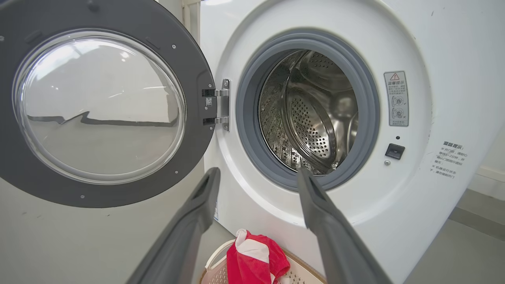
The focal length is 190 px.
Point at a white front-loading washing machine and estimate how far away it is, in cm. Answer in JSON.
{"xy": [115, 109], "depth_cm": 38.6}
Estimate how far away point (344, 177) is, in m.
0.380
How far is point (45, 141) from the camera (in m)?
0.341
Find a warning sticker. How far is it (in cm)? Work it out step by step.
Location: (395, 78)
Edges: (394, 71), (400, 126)
Size in pixels = √((400 − 394)² + (126 − 71)²) = 55 px
Real size ≈ 8.3 cm
Depth = focal length × real size / size in pixels = 190 × 8.3 / 55 = 28.7 cm
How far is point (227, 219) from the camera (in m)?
0.695
